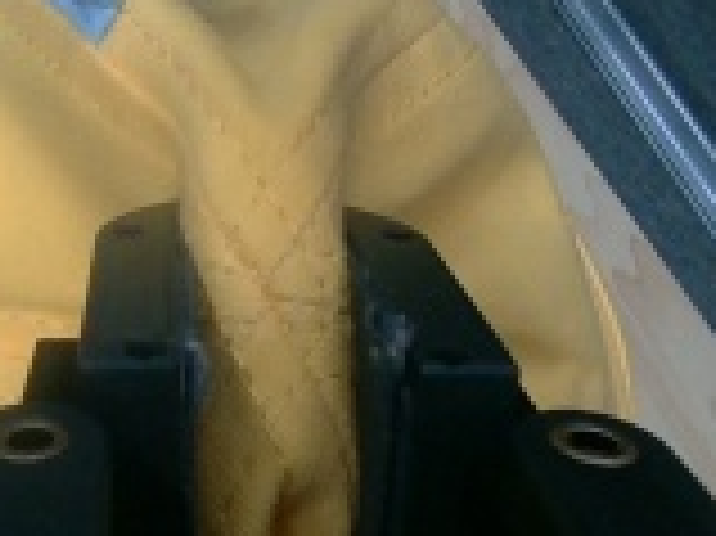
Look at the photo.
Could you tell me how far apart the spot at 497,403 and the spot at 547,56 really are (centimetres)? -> 135.1
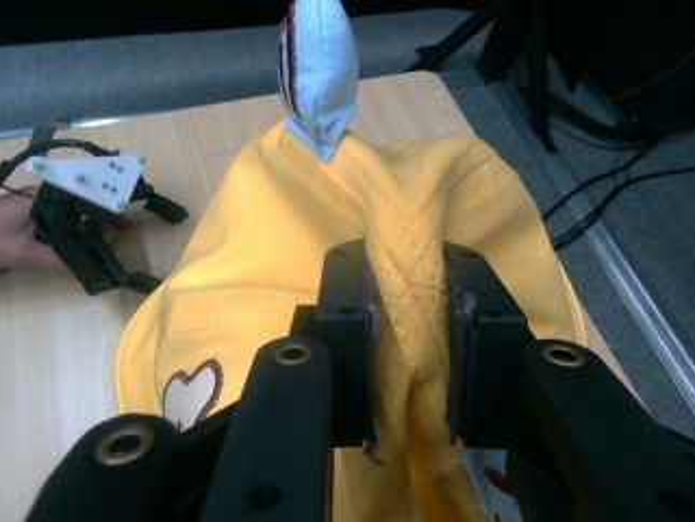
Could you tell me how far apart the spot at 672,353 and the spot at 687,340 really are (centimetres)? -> 7.1
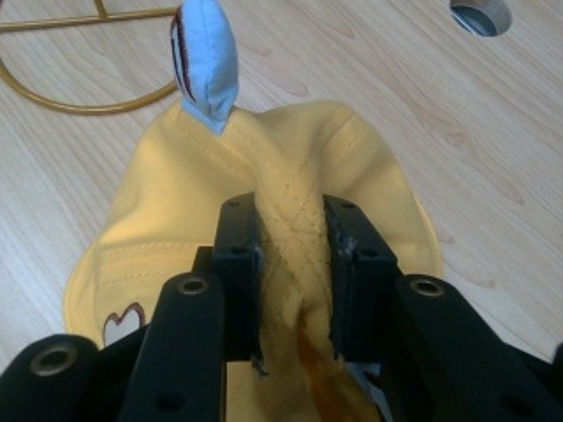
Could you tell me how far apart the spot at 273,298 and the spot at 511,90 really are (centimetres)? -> 28.3
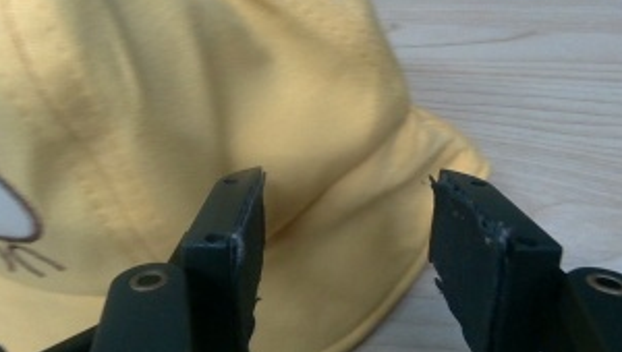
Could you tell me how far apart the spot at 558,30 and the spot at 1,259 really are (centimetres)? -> 24.4
